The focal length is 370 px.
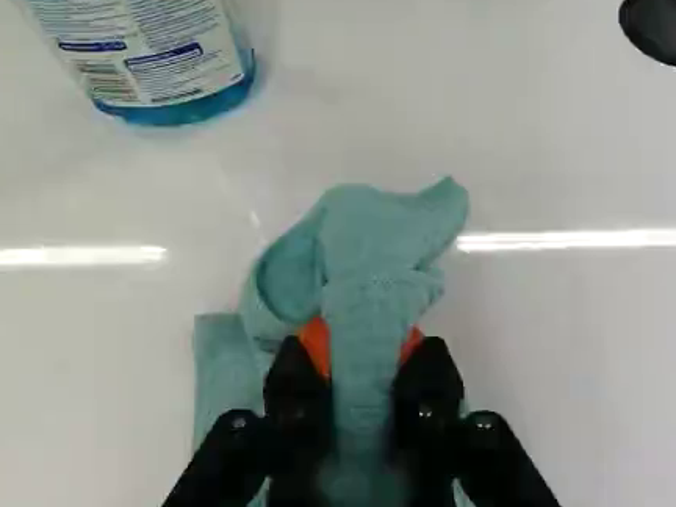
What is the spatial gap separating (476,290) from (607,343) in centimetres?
7.9

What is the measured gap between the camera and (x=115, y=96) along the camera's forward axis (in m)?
0.240

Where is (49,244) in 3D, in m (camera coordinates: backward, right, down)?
(-0.236, -0.175, -0.005)

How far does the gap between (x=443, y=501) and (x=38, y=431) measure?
21.0 centimetres

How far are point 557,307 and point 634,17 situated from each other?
265 millimetres

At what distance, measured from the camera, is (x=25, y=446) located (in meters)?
0.193

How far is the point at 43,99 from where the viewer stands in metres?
0.278

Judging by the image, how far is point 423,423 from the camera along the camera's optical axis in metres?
0.117

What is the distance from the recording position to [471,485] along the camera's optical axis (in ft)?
0.372

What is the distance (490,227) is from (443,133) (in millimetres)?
76

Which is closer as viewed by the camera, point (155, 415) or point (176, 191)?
point (155, 415)

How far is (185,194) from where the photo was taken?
24.7cm

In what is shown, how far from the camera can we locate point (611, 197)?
0.237 m

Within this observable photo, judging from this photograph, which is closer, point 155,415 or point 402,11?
point 155,415

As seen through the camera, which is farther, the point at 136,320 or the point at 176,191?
the point at 176,191

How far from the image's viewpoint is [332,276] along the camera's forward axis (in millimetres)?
151

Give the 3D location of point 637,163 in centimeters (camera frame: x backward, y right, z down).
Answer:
(-24.6, 20.6, -6.2)

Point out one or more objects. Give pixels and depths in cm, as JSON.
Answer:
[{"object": "black round cap", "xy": [672, 28], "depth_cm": 28.8}, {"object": "green towel", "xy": [376, 265], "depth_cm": 15.2}]
